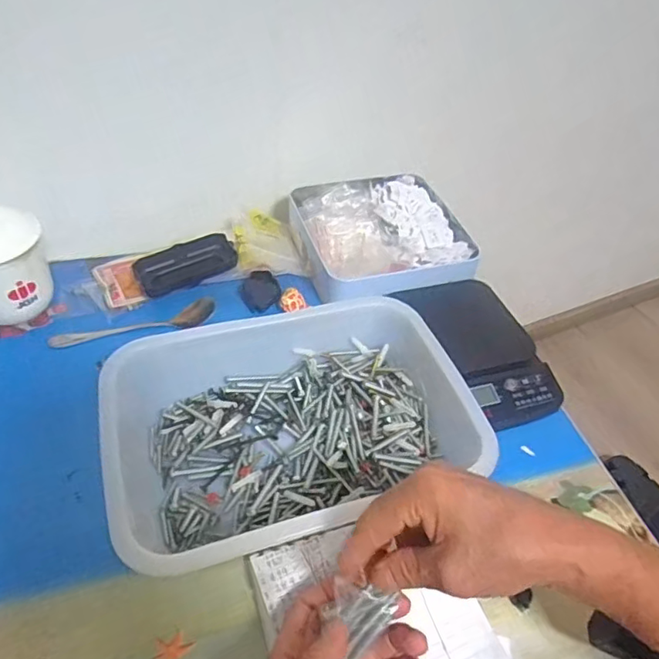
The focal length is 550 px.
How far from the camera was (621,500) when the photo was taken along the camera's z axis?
476 millimetres

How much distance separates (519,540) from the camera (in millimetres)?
299

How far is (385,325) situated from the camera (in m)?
0.538

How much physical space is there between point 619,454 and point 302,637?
3.249 feet

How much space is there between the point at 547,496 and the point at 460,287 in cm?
23.9

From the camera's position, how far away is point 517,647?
1.274ft

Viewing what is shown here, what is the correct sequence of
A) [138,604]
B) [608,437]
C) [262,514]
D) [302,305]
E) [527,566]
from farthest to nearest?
[608,437] > [302,305] > [262,514] > [138,604] > [527,566]

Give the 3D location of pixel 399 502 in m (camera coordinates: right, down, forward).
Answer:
(0.040, 0.100, 0.319)

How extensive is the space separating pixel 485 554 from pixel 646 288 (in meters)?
1.332

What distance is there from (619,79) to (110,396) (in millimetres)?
1395

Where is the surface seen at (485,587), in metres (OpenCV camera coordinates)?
(0.085, 0.140, 0.299)

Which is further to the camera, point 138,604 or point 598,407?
point 598,407

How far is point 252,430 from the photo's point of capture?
49.3 cm

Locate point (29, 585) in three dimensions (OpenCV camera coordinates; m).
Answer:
(-0.214, 0.183, 0.394)

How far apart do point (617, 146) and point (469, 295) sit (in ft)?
3.320

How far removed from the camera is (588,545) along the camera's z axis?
0.302m

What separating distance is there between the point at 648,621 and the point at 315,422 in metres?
0.284

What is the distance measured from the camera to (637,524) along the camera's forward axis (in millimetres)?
462

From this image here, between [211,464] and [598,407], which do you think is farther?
[598,407]

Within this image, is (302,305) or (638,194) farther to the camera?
(638,194)

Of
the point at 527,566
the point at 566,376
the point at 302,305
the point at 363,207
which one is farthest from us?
the point at 566,376

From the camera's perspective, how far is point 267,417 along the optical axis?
50.3 centimetres

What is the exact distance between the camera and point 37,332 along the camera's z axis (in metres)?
0.563
